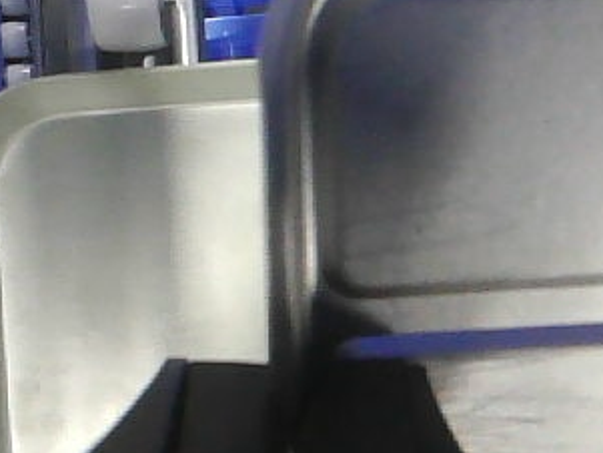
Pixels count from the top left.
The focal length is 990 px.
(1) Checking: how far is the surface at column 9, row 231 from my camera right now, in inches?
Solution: 12.6
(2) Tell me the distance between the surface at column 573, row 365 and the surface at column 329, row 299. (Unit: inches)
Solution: 1.4
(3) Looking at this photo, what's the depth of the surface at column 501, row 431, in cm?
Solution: 13.2
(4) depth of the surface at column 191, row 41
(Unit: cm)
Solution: 33.4
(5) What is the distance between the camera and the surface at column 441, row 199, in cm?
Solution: 12.1
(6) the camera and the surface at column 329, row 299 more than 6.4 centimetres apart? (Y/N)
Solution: Y
